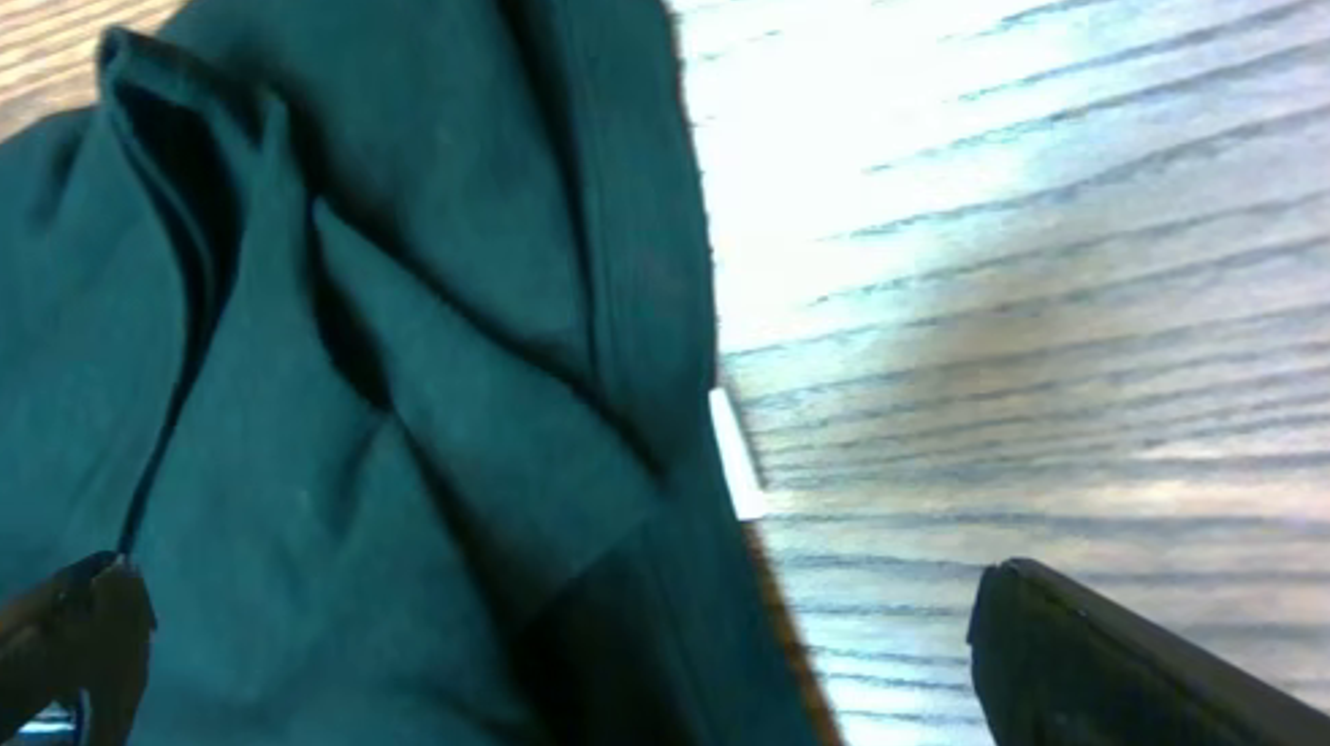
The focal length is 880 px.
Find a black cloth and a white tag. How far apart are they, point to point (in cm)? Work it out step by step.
Black cloth: pixel (305, 259), depth ≈ 19.1 cm
White tag: pixel (726, 432), depth ≈ 17.4 cm
Gap across the image ≈ 9.5 cm
Depth gap = 19.1 − 17.4 = 1.7 cm
Straight-line distance = √(gap across the image² + depth gap²) = √(9.5² + 1.7²) = 9.7 cm
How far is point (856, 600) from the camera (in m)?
0.167
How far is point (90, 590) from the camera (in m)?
0.084
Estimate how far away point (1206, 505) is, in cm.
14.6
